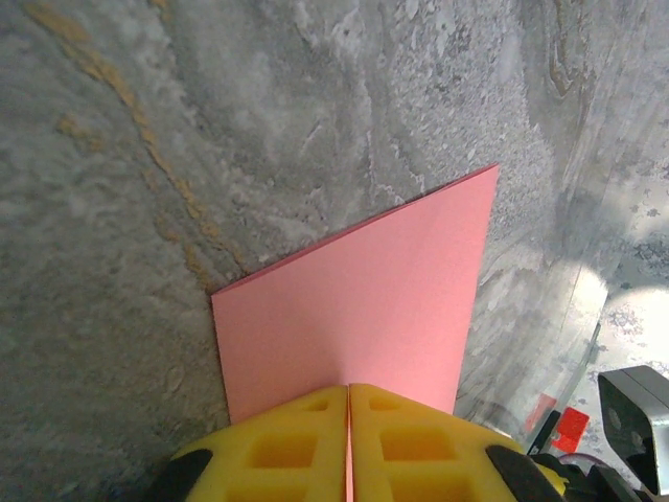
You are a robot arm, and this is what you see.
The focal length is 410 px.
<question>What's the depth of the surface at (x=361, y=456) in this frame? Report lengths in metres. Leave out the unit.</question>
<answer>0.061</answer>
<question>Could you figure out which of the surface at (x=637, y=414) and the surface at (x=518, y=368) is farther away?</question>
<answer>surface at (x=518, y=368)</answer>
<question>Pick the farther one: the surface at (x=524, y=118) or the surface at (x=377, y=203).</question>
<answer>surface at (x=524, y=118)</answer>
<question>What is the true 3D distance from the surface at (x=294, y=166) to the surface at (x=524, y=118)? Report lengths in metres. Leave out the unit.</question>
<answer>0.096</answer>
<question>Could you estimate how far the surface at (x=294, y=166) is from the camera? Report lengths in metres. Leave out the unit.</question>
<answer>0.064</answer>
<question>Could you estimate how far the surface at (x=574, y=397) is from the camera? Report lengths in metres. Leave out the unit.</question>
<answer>0.709</answer>
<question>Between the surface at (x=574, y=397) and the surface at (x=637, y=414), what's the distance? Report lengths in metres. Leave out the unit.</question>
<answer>0.631</answer>
